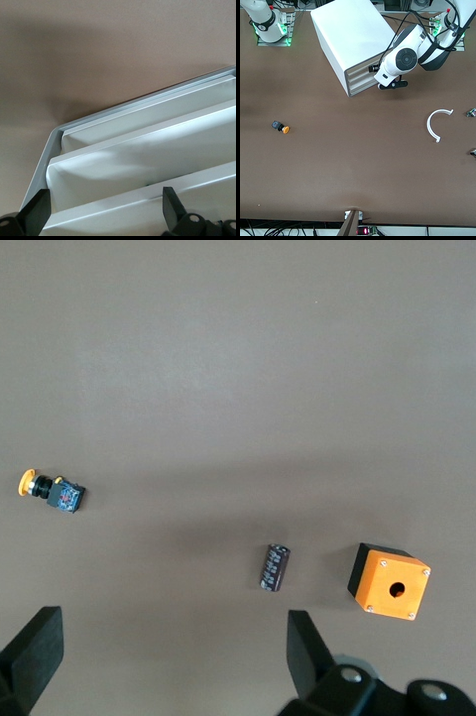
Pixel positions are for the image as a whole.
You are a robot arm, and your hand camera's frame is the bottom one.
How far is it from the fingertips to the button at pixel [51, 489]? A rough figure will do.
The gap between the jaw tips and the button at pixel [51, 489] is about 16 inches.
